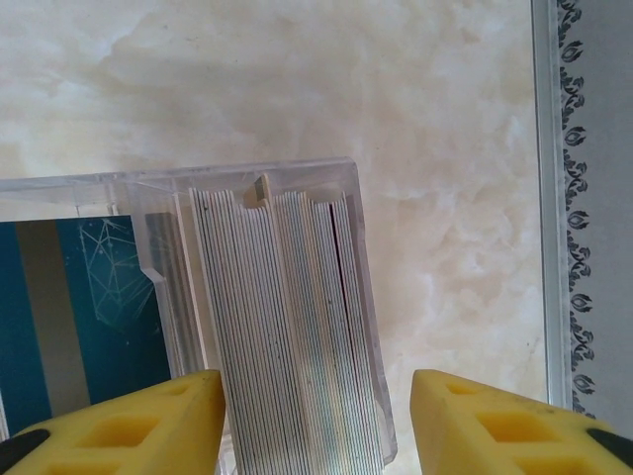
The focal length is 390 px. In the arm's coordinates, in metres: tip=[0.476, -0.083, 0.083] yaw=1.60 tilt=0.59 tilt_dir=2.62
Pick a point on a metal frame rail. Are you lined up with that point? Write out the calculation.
Metal frame rail: at (551, 198)
Where the gripper would land: (319, 388)
Error right in the picture ≈ 0.211 m
Error up in the picture ≈ 0.072 m
Picture right, in the arm's axes = (cos(yaw), sin(yaw)) = (cos(1.60), sin(1.60)) = (-0.029, 1.000)
Picture up, in the arm's axes = (-sin(yaw), cos(yaw)) = (-1.000, -0.029)
Move = error right × picture right + error up × picture up = 0.211 × (-0.029, 1.000) + 0.072 × (-1.000, -0.029) = (-0.078, 0.209) m
Goal = tip + move = (0.476, -0.083) + (-0.078, 0.209) = (0.398, 0.126) m
Length of the move = √((-0.078)² + 0.209²) = 0.223 m
Lined up (within 0.02 m)? 0.223 ≥ 0.02, so no
